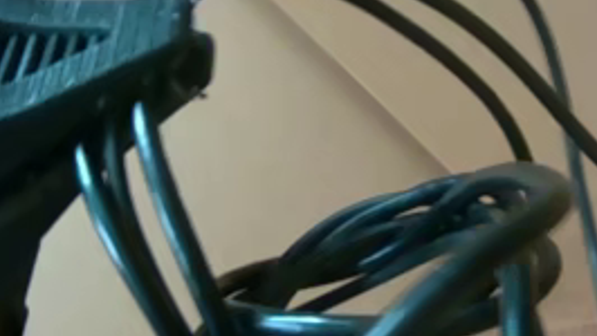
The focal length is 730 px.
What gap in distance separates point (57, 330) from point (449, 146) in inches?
21.39

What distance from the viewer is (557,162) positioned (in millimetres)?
787

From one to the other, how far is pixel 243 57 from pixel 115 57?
888 millimetres

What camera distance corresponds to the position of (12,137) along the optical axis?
13.4 cm

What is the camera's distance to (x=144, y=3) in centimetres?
14.9

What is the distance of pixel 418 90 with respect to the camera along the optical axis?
892 mm

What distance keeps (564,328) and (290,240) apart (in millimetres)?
420

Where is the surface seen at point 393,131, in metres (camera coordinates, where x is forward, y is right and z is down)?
(1.034, 0.136, -0.051)

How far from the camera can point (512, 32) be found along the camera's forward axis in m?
0.687

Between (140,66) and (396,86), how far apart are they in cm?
80.7

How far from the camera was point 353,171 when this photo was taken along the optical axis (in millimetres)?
1011

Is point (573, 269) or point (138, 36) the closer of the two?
point (138, 36)

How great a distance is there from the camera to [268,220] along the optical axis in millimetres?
974

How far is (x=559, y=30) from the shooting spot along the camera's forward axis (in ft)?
2.100

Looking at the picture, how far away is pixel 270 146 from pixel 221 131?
69 mm

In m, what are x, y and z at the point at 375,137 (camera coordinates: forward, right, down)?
(1.028, 0.110, -0.041)

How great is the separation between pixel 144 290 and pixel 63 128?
0.117 feet

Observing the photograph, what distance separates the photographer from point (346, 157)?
1.014 meters

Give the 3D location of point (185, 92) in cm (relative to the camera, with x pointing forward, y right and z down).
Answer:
(14.4, -2.2, -1.4)
